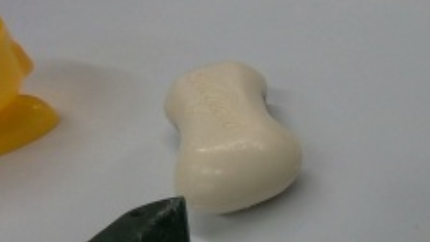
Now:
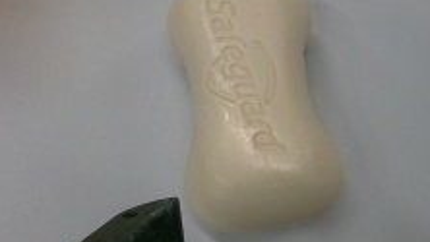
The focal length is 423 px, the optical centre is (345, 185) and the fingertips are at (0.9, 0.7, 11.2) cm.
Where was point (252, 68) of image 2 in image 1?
[221, 97]
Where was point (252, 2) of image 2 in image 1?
[221, 70]
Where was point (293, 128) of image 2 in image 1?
[253, 120]
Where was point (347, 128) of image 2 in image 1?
[309, 147]
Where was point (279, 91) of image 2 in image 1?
[242, 104]
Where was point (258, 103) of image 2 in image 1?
[227, 111]
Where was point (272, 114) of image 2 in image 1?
[237, 115]
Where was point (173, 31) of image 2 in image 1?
[167, 105]
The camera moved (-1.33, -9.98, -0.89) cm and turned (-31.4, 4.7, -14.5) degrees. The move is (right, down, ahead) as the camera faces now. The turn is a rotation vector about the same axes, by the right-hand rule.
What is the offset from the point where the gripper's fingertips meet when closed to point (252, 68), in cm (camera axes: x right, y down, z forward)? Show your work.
In image 1: (221, 97)
Lens distortion: small
Corrected for the turn = (221, 97) rotated by (31.4, -4.7, 14.5) degrees = (201, -271)
Shift in y = -271 − 68 = -339 px
Pixels from centre = -271 − 185 = -456 px
Depth = (focal length × move down − pixels from centre × move ahead) / shift = (423 × (-9.98) − (-456) × (-0.89)) / (-339) = (-4221.54 − 405.84) / (-339) = -4627.38 / (-339) = 13.7 cm
Right of the camera = (x − centre x) × depth / focal length = (252 − 345) × 13.7 / 423 = -3.0 cm
Down from the camera = (y − centre y) × depth / focal length = (68 − 185) × 13.7 / 423 = -3.8 cm
From the fingertips = (right, down, depth) − fingertips = (-3.0, -3.8, 13.7) − (0.9, 0.7, 11.2) = (-3.9, -4.5, 2.5) cm
Would the fingertips close on that exact spot? no
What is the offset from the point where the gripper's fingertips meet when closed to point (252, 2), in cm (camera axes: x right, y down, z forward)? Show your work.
In image 1: (221, 70)
Lens distortion: small
Corrected for the turn = (221, 70) rotated by (31.4, -4.7, 14.5) degrees = (205, -326)
Shift in y = -326 − 2 = -328 px
Pixels from centre = -326 − 185 = -511 px
Depth = (focal length × move down − pixels from centre × move ahead) / shift = (423 × (-9.98) − (-511) × (-0.89)) / (-328) = (-4221.54 − 454.79) / (-328) = -4676.33 / (-328) = 14.3 cm
Right of the camera = (x − centre x) × depth / focal length = (252 − 345) × 14.3 / 423 = -3.1 cm
Down from the camera = (y − centre y) × depth / focal length = (2 − 185) × 14.3 / 423 = -6.2 cm
From the fingertips = (right, down, depth) − fingertips = (-3.1, -6.2, 14.3) − (0.9, 0.7, 11.2) = (-4.0, -6.9, 3.1) cm
Would the fingertips close on that exact spot? no
